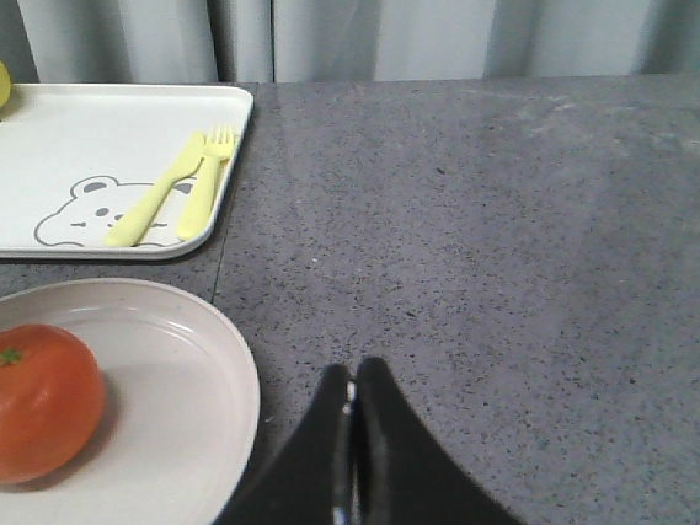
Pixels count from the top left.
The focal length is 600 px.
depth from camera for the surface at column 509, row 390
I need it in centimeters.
The surface at column 509, row 390 sits 32.8 cm from the camera.

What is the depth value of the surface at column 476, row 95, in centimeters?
Measured from the camera, the surface at column 476, row 95 is 61.8 cm away.

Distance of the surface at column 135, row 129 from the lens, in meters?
The surface at column 135, row 129 has a depth from the camera of 0.551 m.

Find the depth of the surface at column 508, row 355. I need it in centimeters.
Seen from the camera, the surface at column 508, row 355 lies at a depth of 34.7 cm.

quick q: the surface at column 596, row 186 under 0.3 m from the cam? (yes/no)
no

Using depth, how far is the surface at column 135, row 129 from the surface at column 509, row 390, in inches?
The distance from the surface at column 135, row 129 to the surface at column 509, row 390 is 16.0 in.

